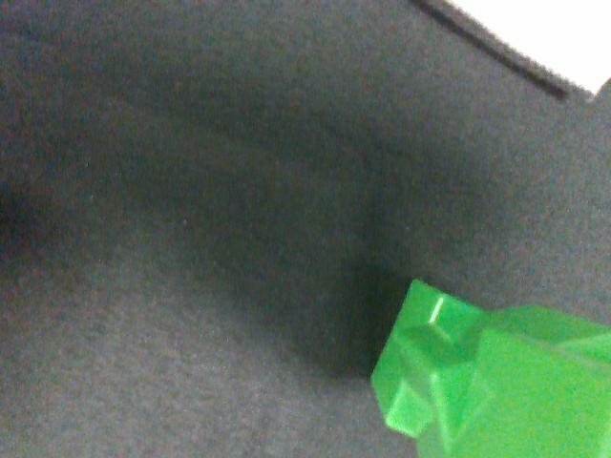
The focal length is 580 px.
depth reading for the spot at pixel <329, 401>	16.3 centimeters.
point-to-point distance the spot at pixel <126, 95>–the spot at pixel <36, 86>	2.5 centimeters.
line length the spot at pixel <90, 165> to the spot at pixel <329, 401>	9.4 centimeters.
the spot at pixel <36, 86> z distance from camera	16.3 centimeters.
viewer distance to the spot at pixel <49, 179>	16.3 centimeters.
the spot at pixel <5, 120> depth estimate	16.3 centimeters.
the spot at pixel <66, 34> depth from viewpoint	16.2 centimeters.
